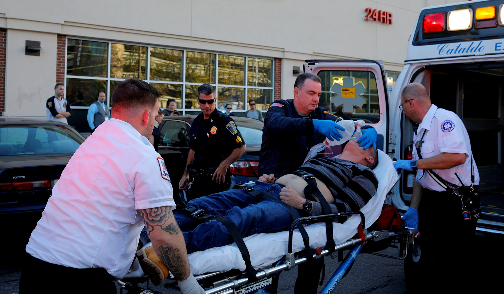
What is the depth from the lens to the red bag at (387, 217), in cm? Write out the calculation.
Edge pixels: (387, 204), (387, 230)
Physical size across the line of sight ≈ 21.6 cm
Apparent size = 230 − 204 = 26 px
Focal length ≈ 410 px
Distance = focal length × physical size / apparent size = 410 × 21.6 / 26 = 340.6 cm
